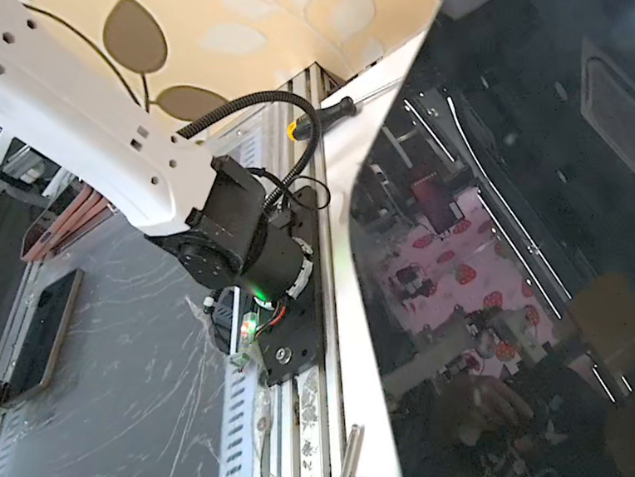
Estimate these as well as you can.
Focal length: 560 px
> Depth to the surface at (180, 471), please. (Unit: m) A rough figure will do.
About 0.57 m.
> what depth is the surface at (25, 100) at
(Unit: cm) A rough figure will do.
About 38 cm.
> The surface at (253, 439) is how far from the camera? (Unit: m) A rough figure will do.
About 0.52 m.
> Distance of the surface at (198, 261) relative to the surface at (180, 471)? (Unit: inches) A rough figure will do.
About 8 in.
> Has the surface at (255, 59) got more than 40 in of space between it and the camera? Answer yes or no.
No.
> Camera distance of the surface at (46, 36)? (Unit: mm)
About 388 mm.
